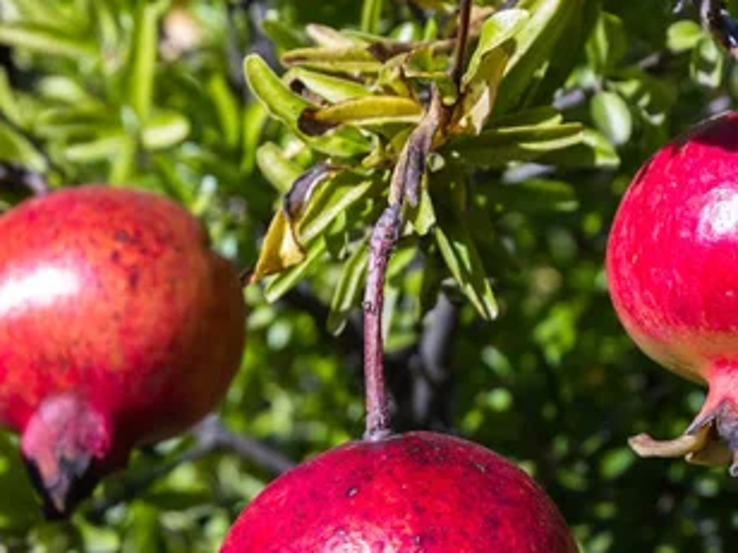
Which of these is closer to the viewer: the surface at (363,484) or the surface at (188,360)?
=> the surface at (363,484)
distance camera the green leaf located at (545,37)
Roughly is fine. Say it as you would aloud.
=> sixty-one centimetres
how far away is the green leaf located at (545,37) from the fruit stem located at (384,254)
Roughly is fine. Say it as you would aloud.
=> ten centimetres
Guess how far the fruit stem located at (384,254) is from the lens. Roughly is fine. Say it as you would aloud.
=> fifty-four centimetres
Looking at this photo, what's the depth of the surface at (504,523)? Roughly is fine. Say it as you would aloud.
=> fifty-five centimetres
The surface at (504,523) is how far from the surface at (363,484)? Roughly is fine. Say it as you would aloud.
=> three centimetres
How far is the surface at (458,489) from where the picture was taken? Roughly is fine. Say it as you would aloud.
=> fifty-four centimetres
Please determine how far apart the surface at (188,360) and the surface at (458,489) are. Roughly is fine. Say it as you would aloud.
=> thirteen centimetres
